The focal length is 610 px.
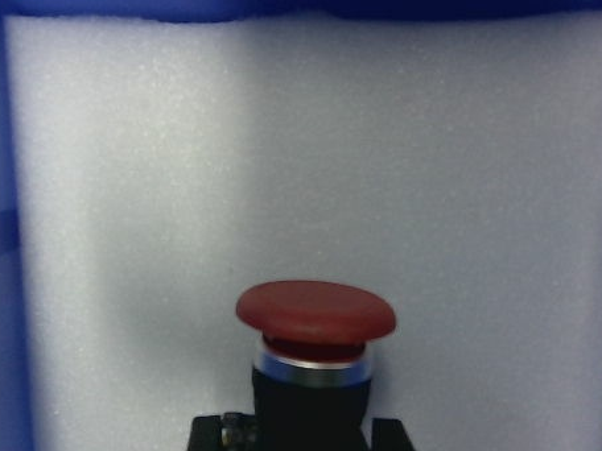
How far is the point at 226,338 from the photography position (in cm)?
17.9

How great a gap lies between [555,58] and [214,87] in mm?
94

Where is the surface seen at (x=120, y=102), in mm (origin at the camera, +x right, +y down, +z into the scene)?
(-51, -35, 169)

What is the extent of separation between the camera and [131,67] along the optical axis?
168 mm

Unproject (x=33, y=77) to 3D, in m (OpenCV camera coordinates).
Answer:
(-0.075, -0.042, 0.167)

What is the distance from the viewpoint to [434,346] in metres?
0.182

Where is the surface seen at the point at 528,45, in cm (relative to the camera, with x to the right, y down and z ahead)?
(6.2, -4.9, 17.3)

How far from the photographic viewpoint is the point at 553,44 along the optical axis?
0.567 ft

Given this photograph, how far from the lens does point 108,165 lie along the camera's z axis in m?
0.171

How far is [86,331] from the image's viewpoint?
0.578ft

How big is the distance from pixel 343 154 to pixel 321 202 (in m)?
0.015

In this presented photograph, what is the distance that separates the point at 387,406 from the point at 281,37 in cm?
11.1

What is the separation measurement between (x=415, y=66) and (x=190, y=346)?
0.102 metres

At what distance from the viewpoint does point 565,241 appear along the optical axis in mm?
179

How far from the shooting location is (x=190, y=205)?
0.571 ft

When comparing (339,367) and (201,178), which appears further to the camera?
(201,178)

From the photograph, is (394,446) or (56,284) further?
(56,284)

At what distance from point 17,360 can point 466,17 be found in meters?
0.159

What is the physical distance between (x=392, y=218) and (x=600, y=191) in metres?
0.058

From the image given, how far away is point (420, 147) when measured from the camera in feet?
0.575

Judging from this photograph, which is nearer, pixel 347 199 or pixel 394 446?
pixel 394 446
